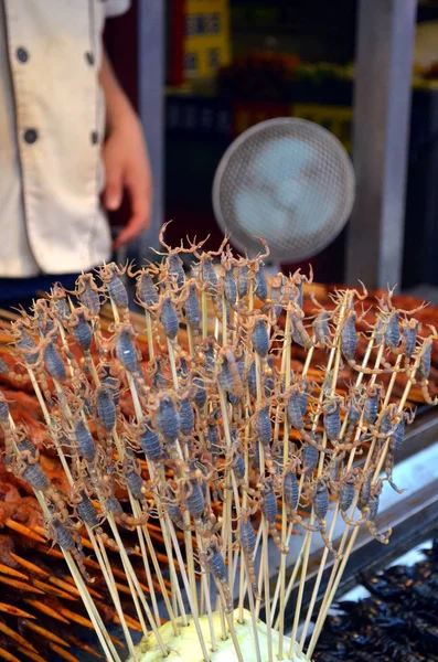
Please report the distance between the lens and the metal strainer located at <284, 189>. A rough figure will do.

Around 1.50 m

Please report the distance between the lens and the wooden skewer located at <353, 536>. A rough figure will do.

Around 0.78 m

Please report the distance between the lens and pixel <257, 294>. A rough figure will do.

Around 0.79 m

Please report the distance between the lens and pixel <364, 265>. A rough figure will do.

Around 1.92 m

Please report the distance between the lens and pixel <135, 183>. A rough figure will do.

Around 1.30 m

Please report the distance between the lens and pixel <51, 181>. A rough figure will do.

Around 1.20 m

